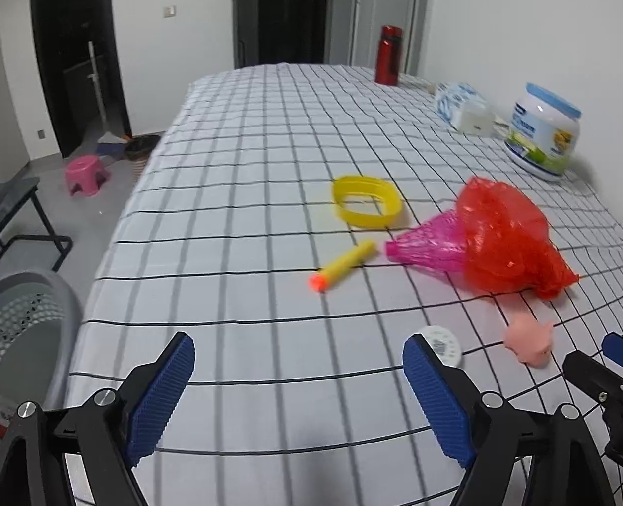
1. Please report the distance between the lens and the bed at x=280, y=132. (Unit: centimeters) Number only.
45.2
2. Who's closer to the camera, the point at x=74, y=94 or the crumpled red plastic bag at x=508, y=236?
crumpled red plastic bag at x=508, y=236
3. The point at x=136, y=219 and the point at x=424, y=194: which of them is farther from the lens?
point at x=424, y=194
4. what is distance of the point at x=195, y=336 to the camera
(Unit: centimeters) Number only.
19.9
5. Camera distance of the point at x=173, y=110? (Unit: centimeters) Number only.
202.7
